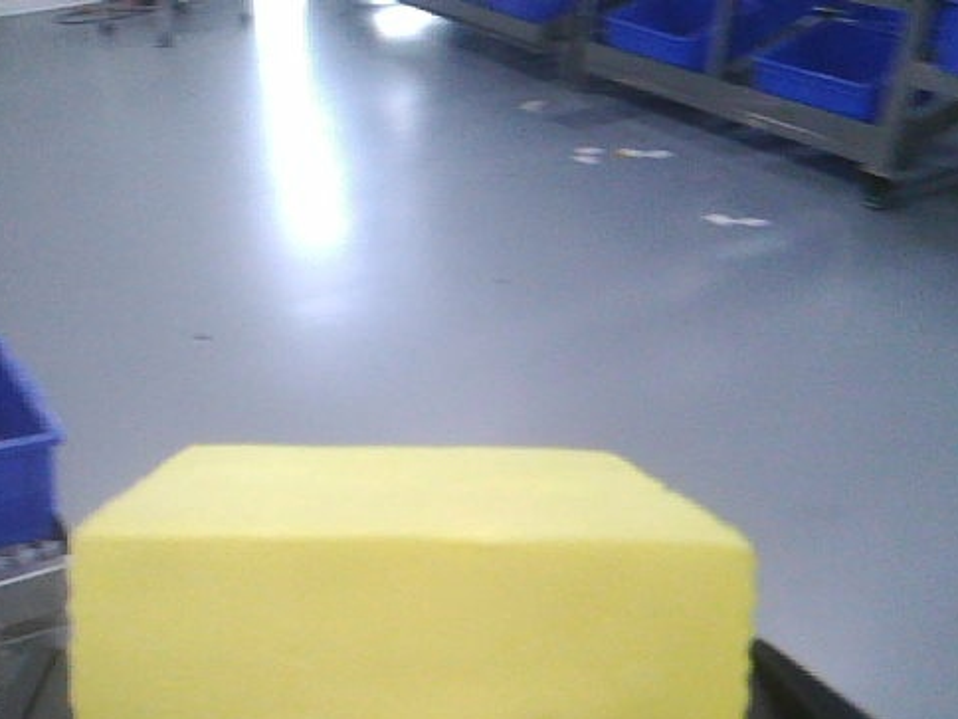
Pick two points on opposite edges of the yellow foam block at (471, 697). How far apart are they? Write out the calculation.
True size ≈ 5.4 cm
Edge pixels: (72, 697), (747, 697)
Size in pixels = 747 - 72 = 675 px
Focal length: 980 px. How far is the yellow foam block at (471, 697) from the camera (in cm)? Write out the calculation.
Distance from the camera = focal length × true size / size in pixels = 980 × 5.4 / 675 = 7.8 cm
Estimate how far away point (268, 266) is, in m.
2.651
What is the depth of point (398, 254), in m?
2.675
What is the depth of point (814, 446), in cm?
180.7
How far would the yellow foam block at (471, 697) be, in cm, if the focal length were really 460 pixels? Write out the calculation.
Distance from the camera = focal length × true size / size in pixels = 460 × 5.4 / 675 = 3.7 cm
